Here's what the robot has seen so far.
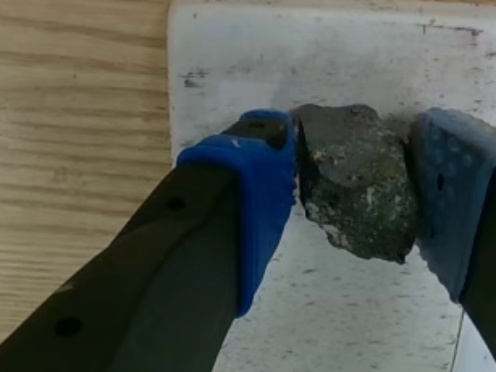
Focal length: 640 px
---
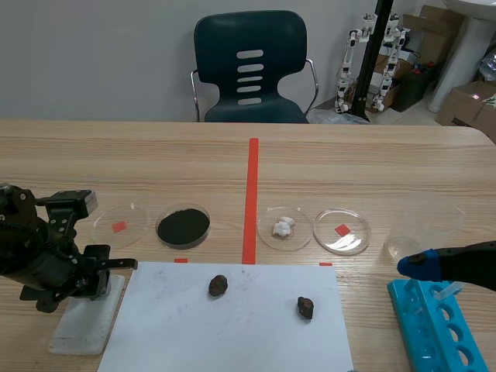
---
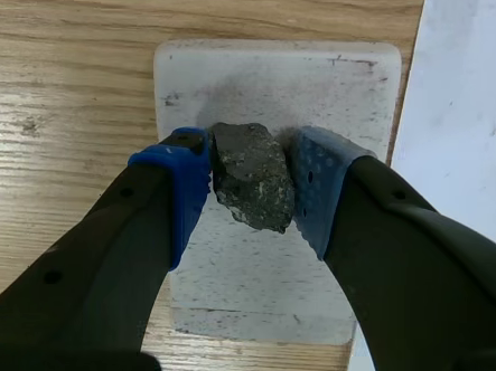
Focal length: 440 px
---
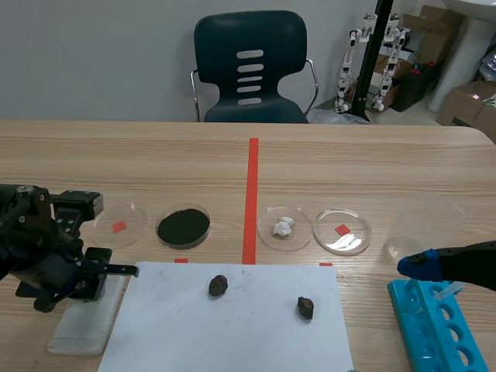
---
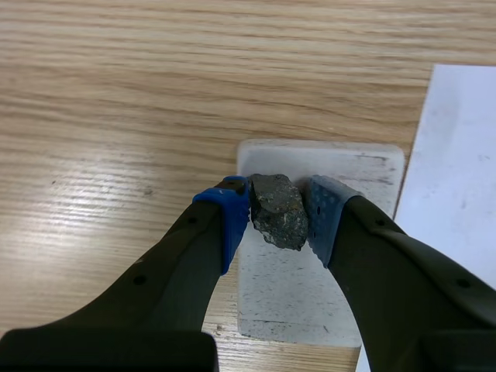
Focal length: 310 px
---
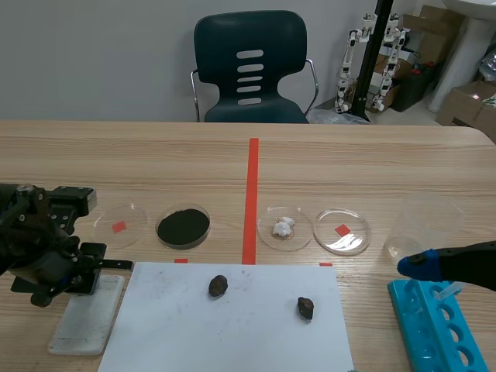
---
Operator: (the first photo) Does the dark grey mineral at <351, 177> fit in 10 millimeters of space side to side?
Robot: No
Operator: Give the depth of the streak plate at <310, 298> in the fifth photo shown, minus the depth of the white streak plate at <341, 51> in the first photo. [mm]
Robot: 26
